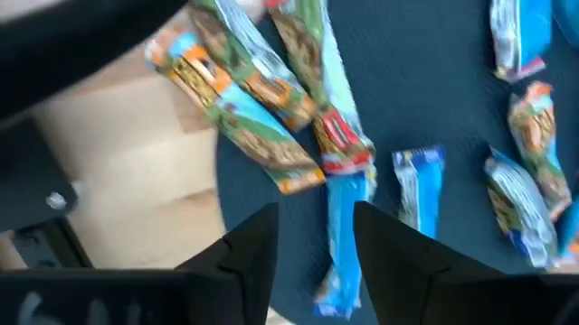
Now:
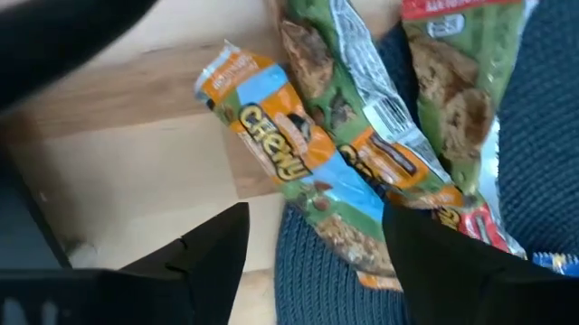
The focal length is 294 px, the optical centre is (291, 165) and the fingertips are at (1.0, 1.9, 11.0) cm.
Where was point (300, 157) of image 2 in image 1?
[211, 86]
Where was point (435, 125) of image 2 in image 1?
[299, 65]
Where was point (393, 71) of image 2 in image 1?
[268, 38]
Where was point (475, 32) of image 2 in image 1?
[300, 5]
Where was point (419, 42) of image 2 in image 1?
[277, 18]
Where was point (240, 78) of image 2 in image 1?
[169, 43]
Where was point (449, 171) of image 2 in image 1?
[307, 91]
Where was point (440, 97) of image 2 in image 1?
[297, 48]
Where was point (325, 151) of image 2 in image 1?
[226, 81]
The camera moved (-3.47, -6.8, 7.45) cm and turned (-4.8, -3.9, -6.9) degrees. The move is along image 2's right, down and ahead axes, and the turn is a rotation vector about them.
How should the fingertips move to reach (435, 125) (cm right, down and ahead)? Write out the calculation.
In image 1: (299, 65)
Lens distortion: small
Corrected for the turn = (299, 65) rotated by (4.8, 3.9, 6.9) degrees = (334, 39)
Parallax in x = 334 - 435 = -101 px
Pixels from centre = 334 - 291 = 43 px
Depth = (focal length × move right - pixels from centre × move ahead) / parallax = (294 × (-3.47) - 43 × 7.45) / (-101) = (-1020.18 - 320.35) / (-101) = -1340.53 / (-101) = 13.3 cm
Right of the camera = (x - centre x) × depth / focal length = (435 - 291) × 13.3 / 294 = 6.5 cm
Down from the camera = (y - centre y) × depth / focal length = (125 - 165) × 13.3 / 294 = -1.8 cm
Offset = (right, down, depth) - fingertips = (6.5, -1.8, 13.3) - (1.0, 1.9, 11.0) = (5.5, -3.7, 2.3) cm
Is that point where the fingertips would close? no
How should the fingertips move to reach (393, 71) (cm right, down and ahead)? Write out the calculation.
In image 1: (268, 38)
Lens distortion: small
Corrected for the turn = (268, 38) rotated by (4.8, 3.9, 6.9) degrees = (305, 7)
Parallax in x = 305 - 393 = -88 px
Pixels from centre = 305 - 291 = 14 px
Depth = (focal length × move right - pixels from centre × move ahead) / parallax = (294 × (-3.47) - 14 × 7.45) / (-88) = (-1020.18 - 104.3) / (-88) = -1124.48 / (-88) = 12.8 cm
Right of the camera = (x - centre x) × depth / focal length = (393 - 291) × 12.8 / 294 = 4.4 cm
Down from the camera = (y - centre y) × depth / focal length = (71 - 165) × 12.8 / 294 = -4.1 cm
Offset = (right, down, depth) - fingertips = (4.4, -4.1, 12.8) - (1.0, 1.9, 11.0) = (3.4, -6.0, 1.8) cm
Is that point where the fingertips would close? no
